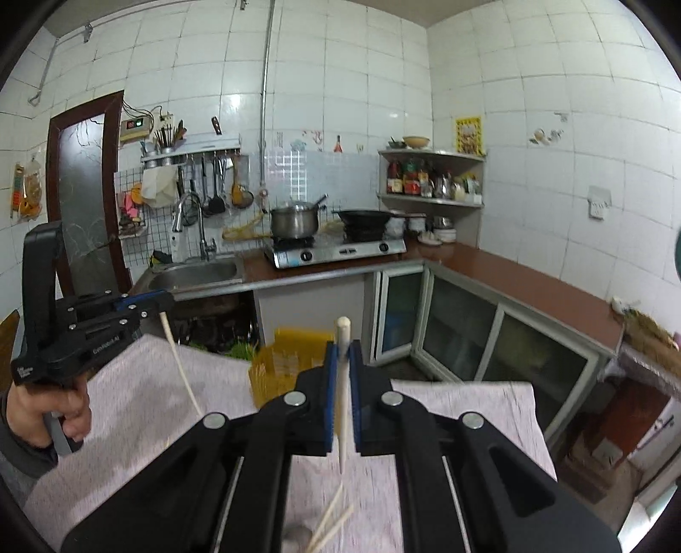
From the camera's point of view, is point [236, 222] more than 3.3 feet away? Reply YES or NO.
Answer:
YES.
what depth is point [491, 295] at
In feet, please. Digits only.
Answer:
3.3
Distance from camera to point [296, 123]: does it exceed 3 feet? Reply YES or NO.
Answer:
YES.
